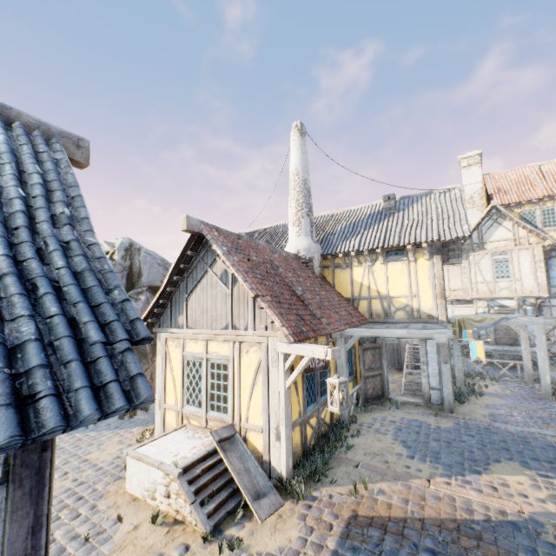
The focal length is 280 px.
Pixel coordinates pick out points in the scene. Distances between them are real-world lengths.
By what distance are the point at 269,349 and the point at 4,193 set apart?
4835 millimetres

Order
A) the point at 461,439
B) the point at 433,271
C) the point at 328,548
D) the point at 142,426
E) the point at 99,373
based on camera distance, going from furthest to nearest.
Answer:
the point at 433,271, the point at 142,426, the point at 461,439, the point at 328,548, the point at 99,373

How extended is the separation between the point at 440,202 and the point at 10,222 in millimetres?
13499

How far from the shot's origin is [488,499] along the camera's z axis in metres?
5.15

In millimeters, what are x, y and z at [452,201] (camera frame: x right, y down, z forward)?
(7269, -3172, 11602)

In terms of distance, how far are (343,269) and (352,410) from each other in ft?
18.1

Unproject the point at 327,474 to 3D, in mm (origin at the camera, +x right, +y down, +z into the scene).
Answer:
(1069, 4286, 6055)

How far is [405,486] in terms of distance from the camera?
5.61m

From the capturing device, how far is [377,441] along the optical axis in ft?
24.5

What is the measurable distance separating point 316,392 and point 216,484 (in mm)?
3200

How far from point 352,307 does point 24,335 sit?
10.5 metres

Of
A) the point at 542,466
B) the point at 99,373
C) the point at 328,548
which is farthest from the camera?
the point at 542,466

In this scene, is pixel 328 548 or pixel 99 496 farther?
pixel 99 496

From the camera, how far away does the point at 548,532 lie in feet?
14.4

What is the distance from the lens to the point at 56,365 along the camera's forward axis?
1794mm

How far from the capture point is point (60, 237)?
2600mm

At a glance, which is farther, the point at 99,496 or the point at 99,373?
the point at 99,496

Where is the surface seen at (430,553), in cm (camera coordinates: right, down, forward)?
(223, 404, 407)

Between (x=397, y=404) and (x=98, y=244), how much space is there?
410 inches

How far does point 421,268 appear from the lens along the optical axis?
1040cm

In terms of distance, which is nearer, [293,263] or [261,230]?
[293,263]

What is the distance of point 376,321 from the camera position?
11.0 meters

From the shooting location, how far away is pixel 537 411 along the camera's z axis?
9328mm
